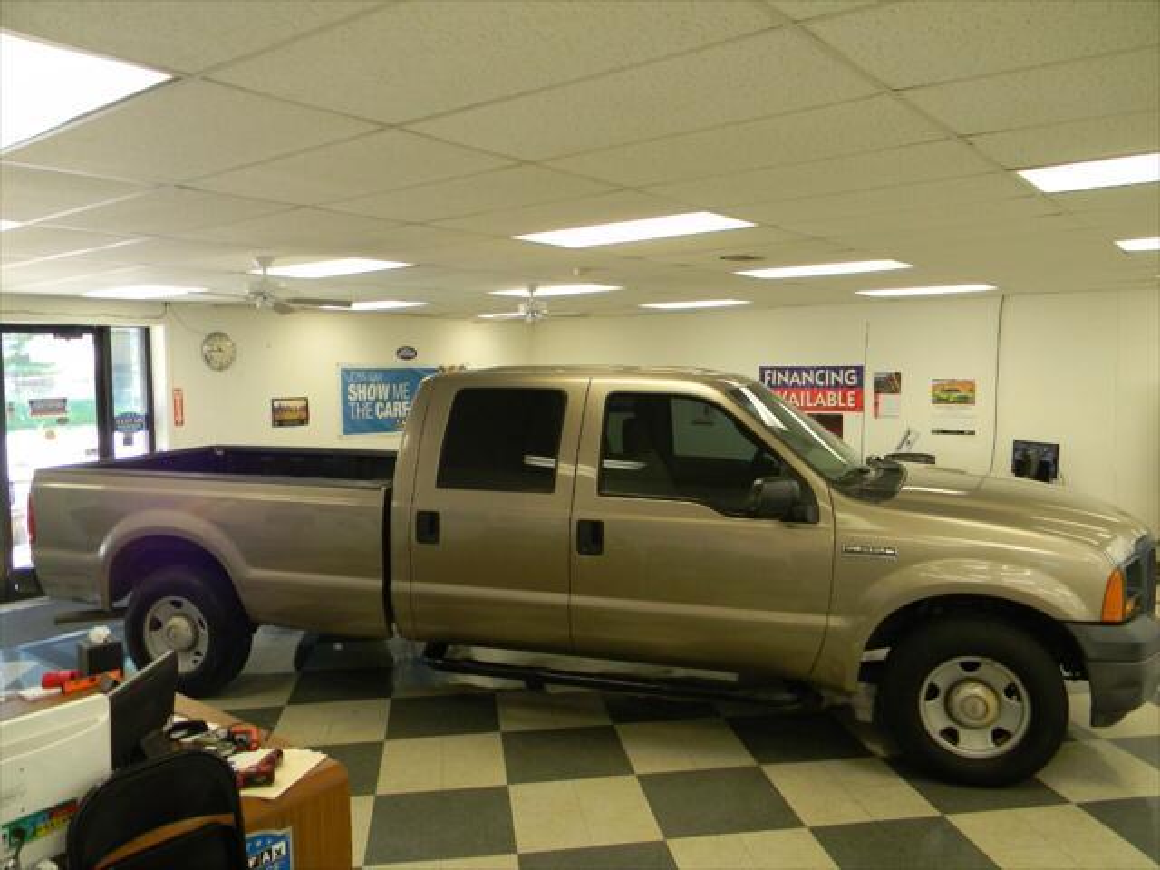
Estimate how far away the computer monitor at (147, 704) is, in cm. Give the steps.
Edges: (175, 653), (114, 770)
Actual span ≈ 31.0 cm
Apparent span = √((175 - 114)² + (770 - 653)²) = 132 px
Focal length ≈ 800 px
Depth = focal length · actual span / apparent span = 800 · 31.0 / 132 = 187.9 cm
